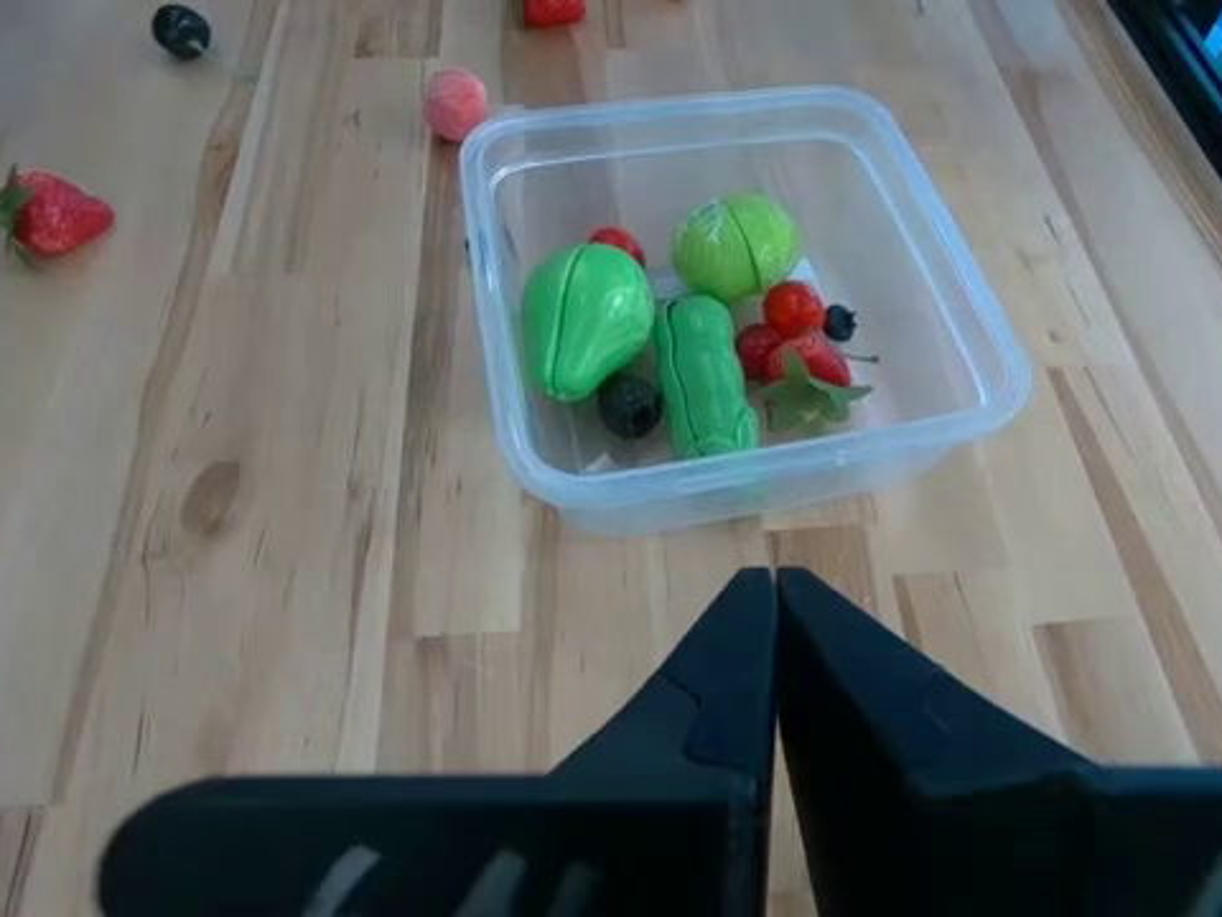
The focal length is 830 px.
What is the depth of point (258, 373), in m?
0.324
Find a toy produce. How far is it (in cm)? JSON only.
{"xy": [589, 296], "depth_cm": 30.2}
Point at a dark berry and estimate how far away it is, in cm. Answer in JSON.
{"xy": [627, 398], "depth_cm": 31.5}
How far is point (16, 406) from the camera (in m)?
0.307
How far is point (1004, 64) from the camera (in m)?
0.479
